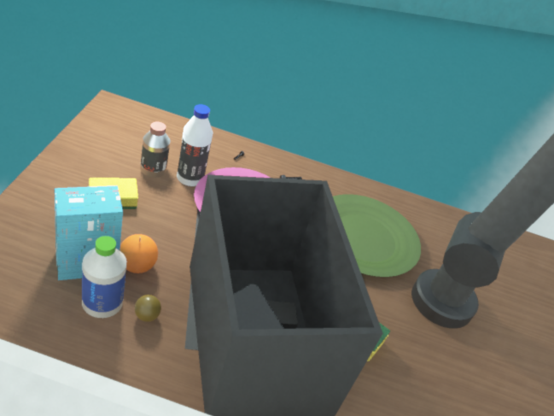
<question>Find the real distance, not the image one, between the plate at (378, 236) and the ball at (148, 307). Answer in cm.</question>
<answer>about 52.5 cm</answer>
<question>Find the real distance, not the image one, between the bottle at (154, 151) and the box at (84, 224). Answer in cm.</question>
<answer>about 30.5 cm</answer>
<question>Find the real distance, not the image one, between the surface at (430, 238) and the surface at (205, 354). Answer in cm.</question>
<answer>about 60.8 cm</answer>
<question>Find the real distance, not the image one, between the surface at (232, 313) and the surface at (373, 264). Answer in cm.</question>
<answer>about 49.7 cm</answer>
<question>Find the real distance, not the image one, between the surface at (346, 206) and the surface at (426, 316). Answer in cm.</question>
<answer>about 29.6 cm</answer>
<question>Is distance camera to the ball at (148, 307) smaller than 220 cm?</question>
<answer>yes</answer>
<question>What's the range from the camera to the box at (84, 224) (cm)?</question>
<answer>about 92.1 cm</answer>
